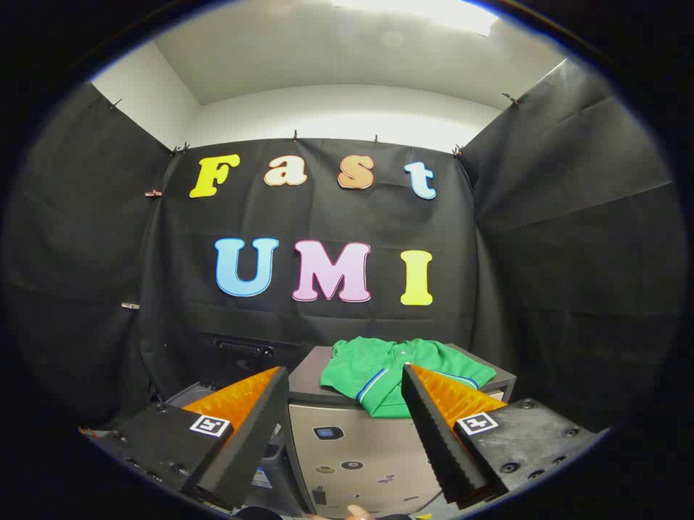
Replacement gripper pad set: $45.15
Depth to the dark handle-like bar @ (x=245, y=349), please. (in meters) Round it. Leave out the unit. 0.59
how far away is the point @ (x=189, y=393) from the camera in this shot
(in meters) Round it. Leave out the unit. 0.49
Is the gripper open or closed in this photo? The gripper is open, with its two jaws held apart.
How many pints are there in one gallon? There are 8 pints in one gallon.
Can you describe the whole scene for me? A two-jawed gripper with orange and black parts points towards a cabinet with a green garment lying on top. Behind it, black fabric covers the walls and large colourful letters are fixed to it in two rows. The view is round and distorted, as if taken through a fisheye lens.
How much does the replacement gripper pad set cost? $45.15
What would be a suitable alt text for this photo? A wide-angle gripper view of a green garment on a cabinet, with colourful letters on a black backdrop behind it.
